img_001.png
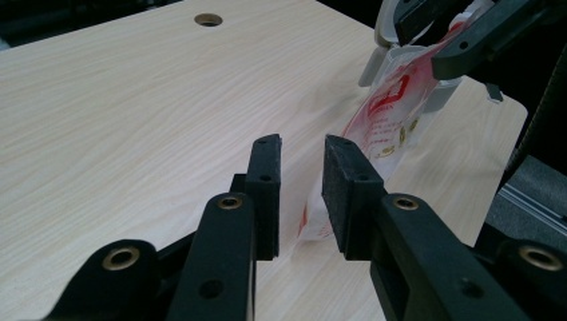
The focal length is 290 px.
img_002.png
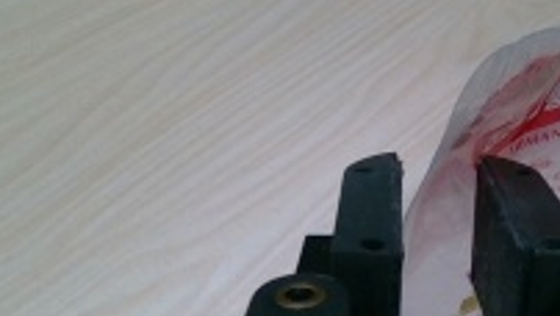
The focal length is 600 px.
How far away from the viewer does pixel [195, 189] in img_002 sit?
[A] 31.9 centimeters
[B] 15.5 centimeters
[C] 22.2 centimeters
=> [A] 31.9 centimeters
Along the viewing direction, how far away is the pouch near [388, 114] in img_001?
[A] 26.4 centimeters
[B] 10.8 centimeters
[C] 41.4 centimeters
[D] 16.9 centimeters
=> [D] 16.9 centimeters
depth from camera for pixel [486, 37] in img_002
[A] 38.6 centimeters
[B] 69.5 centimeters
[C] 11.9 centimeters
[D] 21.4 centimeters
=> [A] 38.6 centimeters
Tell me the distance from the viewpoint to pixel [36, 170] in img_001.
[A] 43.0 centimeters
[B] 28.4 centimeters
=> [B] 28.4 centimeters
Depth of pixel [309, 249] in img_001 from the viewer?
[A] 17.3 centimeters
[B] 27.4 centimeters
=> [B] 27.4 centimeters
